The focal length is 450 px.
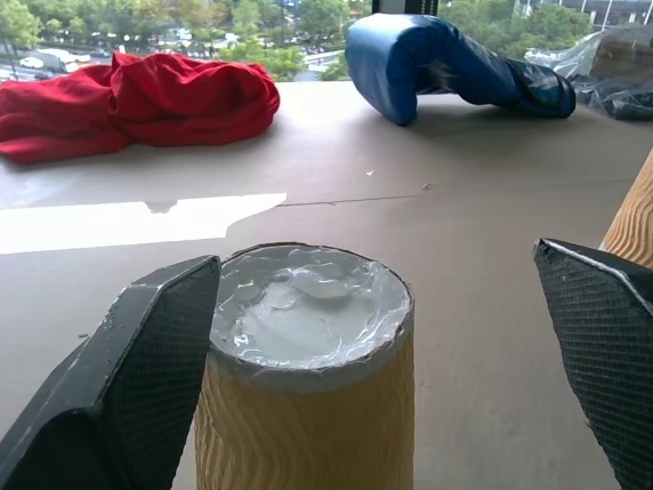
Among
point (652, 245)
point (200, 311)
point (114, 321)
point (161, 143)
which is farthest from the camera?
point (161, 143)

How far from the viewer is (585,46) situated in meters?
0.639

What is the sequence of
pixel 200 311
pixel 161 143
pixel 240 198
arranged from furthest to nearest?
pixel 161 143
pixel 240 198
pixel 200 311

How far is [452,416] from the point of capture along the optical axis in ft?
0.546

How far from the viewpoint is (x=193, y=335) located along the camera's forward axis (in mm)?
85

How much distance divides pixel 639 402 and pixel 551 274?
32 millimetres

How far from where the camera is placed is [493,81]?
47.9cm

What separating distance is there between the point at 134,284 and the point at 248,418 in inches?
1.64

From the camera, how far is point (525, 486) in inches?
5.63

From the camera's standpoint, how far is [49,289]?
226 millimetres

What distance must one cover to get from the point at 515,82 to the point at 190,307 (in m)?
0.522

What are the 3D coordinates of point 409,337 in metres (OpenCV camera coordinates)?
(0.020, 0.022, 0.109)

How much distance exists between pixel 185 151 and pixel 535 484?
1.225 ft

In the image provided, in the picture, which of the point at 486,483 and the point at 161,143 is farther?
the point at 161,143

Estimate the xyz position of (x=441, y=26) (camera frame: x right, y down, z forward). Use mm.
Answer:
(109, -209, 427)

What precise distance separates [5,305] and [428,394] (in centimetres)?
19.7

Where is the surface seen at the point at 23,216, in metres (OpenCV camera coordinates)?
(-0.196, -0.018, 0.294)

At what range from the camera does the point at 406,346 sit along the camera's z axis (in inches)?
4.25

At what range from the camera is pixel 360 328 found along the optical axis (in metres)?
0.105

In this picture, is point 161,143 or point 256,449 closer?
point 256,449

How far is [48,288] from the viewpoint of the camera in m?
0.227

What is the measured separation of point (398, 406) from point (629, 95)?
59.8 cm

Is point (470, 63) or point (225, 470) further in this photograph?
point (470, 63)
